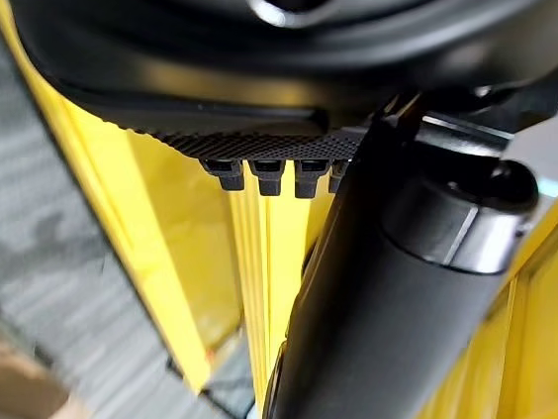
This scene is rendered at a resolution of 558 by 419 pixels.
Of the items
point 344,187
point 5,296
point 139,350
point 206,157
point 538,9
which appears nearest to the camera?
point 538,9

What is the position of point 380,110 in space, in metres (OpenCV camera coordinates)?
(0.018, -0.017, 0.053)

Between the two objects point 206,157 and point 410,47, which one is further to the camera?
point 206,157

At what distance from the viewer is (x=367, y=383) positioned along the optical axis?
2.40 inches

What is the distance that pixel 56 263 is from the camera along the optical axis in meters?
0.75

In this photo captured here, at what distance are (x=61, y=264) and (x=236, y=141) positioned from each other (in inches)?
34.17

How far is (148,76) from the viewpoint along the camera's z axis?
0.159 ft

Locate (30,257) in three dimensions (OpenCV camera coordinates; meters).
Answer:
(-0.563, 0.109, 0.700)

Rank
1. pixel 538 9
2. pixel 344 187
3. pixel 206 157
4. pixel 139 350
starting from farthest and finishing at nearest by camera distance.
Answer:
pixel 139 350
pixel 206 157
pixel 344 187
pixel 538 9

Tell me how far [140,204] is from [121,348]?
1.975 feet

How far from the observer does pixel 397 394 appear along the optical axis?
60mm

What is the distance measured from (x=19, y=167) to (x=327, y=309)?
2.592ft

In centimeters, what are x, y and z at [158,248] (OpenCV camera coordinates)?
(-31.1, 10.3, 79.2)

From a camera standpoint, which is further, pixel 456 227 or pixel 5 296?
pixel 5 296

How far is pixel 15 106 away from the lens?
0.60 metres

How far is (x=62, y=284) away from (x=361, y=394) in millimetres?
927

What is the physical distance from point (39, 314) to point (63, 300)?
5.6cm

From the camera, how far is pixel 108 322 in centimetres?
93.4

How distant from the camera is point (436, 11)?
0.04m

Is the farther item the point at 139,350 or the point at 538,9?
the point at 139,350

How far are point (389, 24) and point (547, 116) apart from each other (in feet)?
0.10

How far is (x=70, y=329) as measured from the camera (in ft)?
2.76

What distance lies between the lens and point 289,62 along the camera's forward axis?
4.4 centimetres
